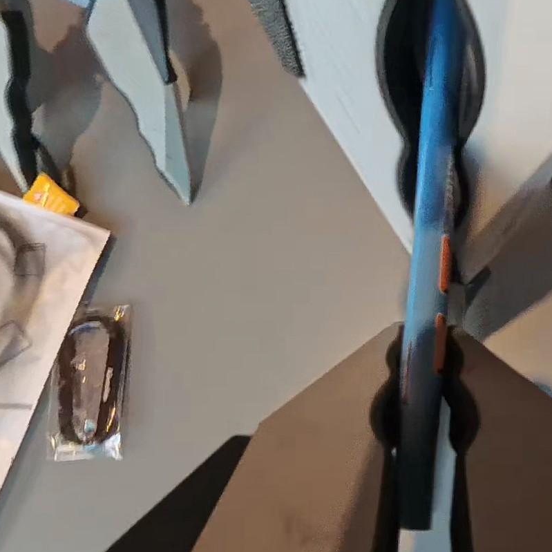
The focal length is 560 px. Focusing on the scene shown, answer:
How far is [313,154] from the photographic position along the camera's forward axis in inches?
13.74

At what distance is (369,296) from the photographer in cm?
31.6

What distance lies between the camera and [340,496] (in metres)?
0.079

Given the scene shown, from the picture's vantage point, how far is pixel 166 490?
12.97 inches

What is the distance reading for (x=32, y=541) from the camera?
0.350 meters

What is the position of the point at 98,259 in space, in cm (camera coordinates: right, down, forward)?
(-9.4, -0.4, 37.1)

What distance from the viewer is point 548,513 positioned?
2.67 inches

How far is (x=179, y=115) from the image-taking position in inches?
13.38

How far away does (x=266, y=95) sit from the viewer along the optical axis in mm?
368

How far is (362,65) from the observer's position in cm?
12.4
